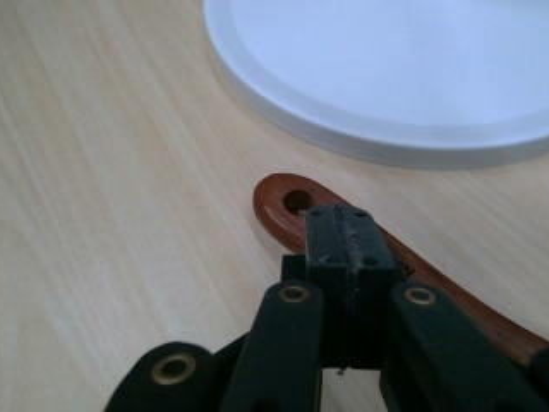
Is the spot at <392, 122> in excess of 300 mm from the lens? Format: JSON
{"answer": false}
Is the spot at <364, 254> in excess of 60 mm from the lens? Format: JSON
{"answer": true}
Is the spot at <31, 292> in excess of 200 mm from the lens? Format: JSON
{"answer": false}
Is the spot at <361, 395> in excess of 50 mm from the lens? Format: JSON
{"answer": true}
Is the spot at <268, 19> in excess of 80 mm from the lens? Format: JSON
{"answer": true}
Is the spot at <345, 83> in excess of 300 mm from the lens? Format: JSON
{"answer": false}
